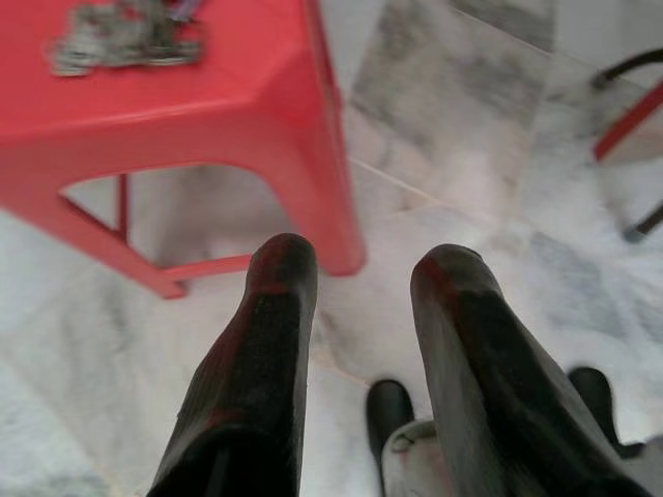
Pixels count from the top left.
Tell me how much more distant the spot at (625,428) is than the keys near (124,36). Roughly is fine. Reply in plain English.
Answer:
The spot at (625,428) sits 362 mm further back.
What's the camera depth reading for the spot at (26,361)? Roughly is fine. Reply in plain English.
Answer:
Depth: 668 mm.
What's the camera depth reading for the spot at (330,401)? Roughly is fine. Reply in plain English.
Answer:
The camera is 626 mm from the spot at (330,401).
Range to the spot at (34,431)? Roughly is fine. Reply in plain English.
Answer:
About 646 mm from the camera.
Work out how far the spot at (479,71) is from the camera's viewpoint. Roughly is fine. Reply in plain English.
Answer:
The depth is 742 mm.
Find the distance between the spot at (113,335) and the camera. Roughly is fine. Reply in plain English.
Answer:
I'd estimate 667 mm.
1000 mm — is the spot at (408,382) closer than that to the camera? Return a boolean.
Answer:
True
